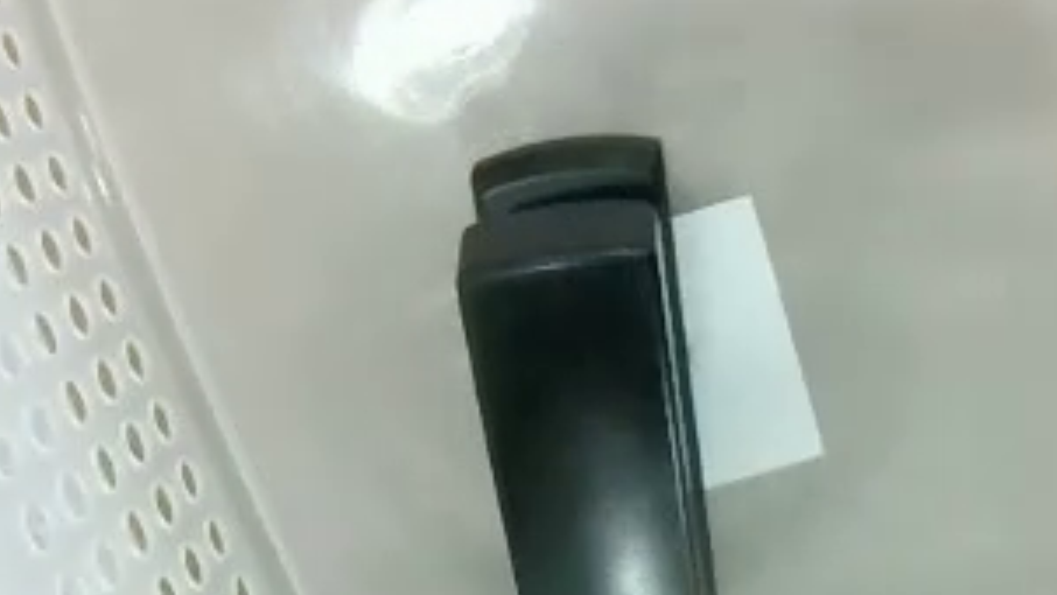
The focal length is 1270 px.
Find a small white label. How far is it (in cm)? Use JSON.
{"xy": [754, 404], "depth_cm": 22.8}
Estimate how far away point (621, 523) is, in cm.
18.3
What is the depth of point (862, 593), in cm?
24.1
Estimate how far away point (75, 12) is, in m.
0.204
